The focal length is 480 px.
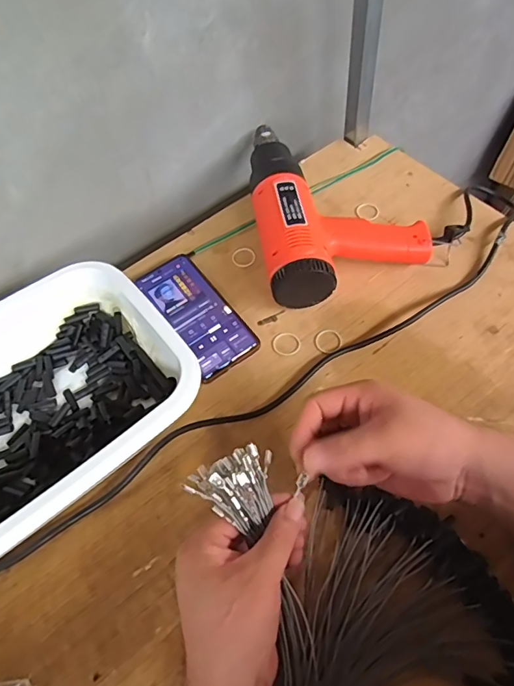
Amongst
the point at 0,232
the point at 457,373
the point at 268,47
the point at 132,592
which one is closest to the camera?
the point at 132,592

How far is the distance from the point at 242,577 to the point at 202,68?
53.9 centimetres

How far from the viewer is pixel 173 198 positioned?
644mm

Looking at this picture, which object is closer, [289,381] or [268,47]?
[289,381]

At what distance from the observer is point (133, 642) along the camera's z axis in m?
0.395

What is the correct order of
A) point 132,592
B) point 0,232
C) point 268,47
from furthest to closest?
1. point 268,47
2. point 0,232
3. point 132,592

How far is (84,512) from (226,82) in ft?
1.700

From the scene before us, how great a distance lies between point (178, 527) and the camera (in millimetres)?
433

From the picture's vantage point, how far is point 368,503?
16.32 inches

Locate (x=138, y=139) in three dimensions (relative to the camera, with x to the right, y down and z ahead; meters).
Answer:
(-0.140, -0.241, 0.563)

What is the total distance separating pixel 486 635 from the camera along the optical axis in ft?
1.189

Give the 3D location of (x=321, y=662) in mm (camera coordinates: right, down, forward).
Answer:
(49, 238, 362)

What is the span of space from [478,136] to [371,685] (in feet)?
3.659

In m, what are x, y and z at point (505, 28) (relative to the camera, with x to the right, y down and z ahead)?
(0.500, -0.632, 0.923)

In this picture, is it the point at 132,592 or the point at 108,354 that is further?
the point at 108,354

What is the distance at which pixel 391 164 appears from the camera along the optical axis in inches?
25.50

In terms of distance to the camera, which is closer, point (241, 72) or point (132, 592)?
point (132, 592)

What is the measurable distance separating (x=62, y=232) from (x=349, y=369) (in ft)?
1.236

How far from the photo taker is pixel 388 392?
1.208ft

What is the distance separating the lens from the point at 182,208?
26.07 inches

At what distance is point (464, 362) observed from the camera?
48.4 centimetres

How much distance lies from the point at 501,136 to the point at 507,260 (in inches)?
30.90

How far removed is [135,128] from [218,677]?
531 mm
